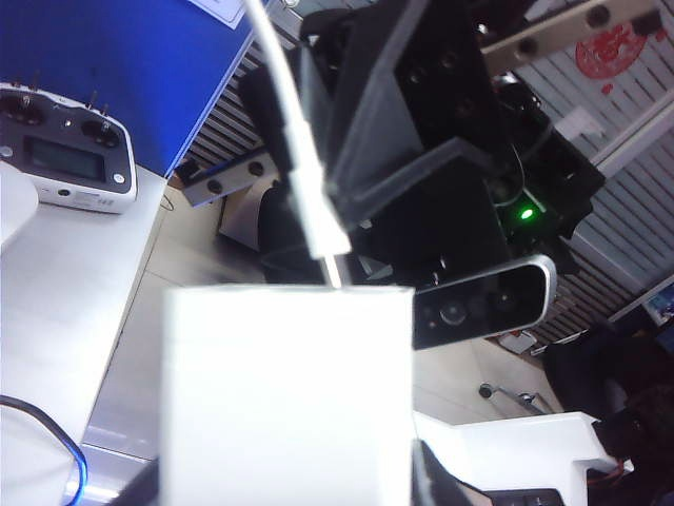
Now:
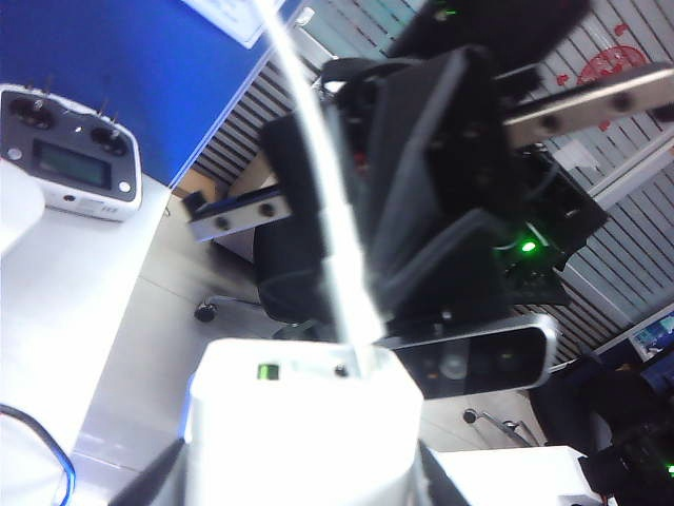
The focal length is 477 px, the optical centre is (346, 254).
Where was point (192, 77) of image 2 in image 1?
[178, 63]
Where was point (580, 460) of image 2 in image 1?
[594, 424]
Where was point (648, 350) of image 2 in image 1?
[662, 315]
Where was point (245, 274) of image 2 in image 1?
[254, 264]
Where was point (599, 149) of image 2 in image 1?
[603, 114]
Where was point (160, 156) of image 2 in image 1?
[153, 148]
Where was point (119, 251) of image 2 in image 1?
[118, 243]
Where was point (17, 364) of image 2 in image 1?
[22, 358]
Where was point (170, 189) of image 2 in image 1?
[165, 179]
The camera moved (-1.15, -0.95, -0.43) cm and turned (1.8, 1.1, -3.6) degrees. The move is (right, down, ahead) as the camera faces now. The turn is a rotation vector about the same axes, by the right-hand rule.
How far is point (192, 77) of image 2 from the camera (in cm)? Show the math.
Same point in image 1: (178, 63)
Lens distortion: small
With the camera's turn undone = (178, 63) rotated by (-1.8, -1.1, 3.6) degrees = (182, 69)
Parallax in x = 182 - 192 = -10 px
Pixels from centre = 182 - 346 = -164 px
Depth = (focal length · move right - pixels from centre · move ahead) / parallax = (477 · (-1.15) - (-164) · (-0.43)) / (-10) = (-548.55 - 70.52) / (-10) = -619.07 / (-10) = 61.9 cm
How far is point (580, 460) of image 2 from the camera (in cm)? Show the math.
Same point in image 1: (594, 424)
Lens distortion: small
With the camera's turn undone = (594, 424) rotated by (-1.8, -1.1, 3.6) degrees = (574, 454)
Parallax in x = 574 - 580 = -6 px, too small to triangulate
Depth ≈ 76.1 cm
